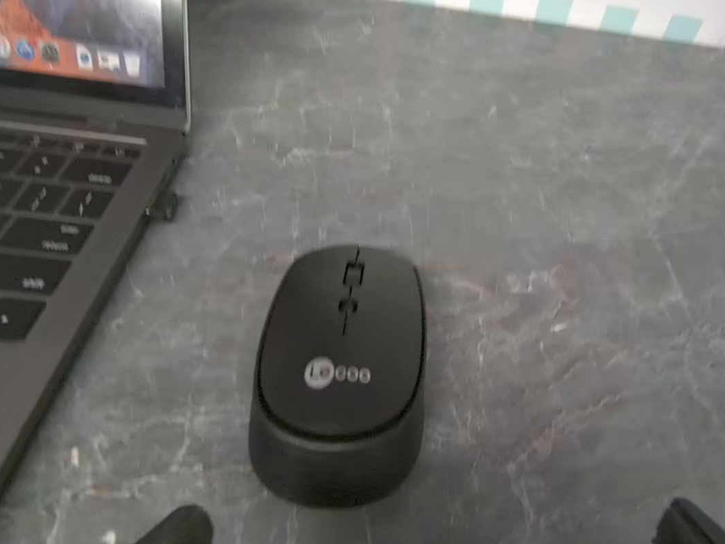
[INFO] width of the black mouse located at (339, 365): 2.1 inches
